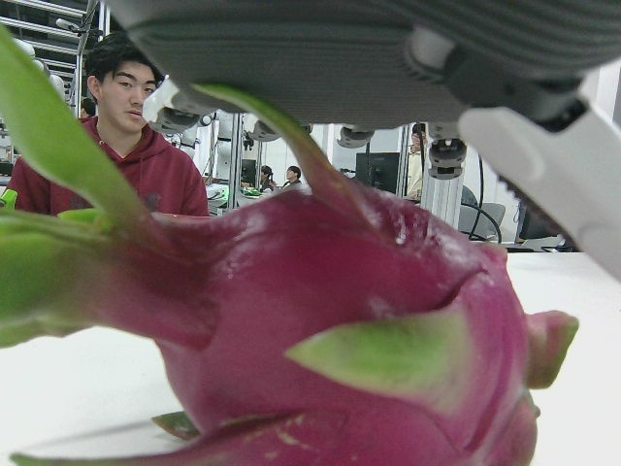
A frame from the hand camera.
- Which one is closer up, the point at <389, 256> or the point at <59, 333>?
- The point at <59, 333>, I think.
- Find which of the fruit @ <340, 330> and the point @ <320, 49> lies farther from the camera.
- The more distant is the fruit.
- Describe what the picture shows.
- A pink dragon fruit with green-tipped scales sits on a white table close to the camera, with parts of a gripper above it and a person in a dark red hoodie behind it in a busy lab-like room.
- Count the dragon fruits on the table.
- One
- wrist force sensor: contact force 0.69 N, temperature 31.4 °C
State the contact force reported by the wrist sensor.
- 0.69 N
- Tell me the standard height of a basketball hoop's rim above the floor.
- 10 feet (about 3.05 m)
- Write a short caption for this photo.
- Dragon fruit beneath a robot gripper
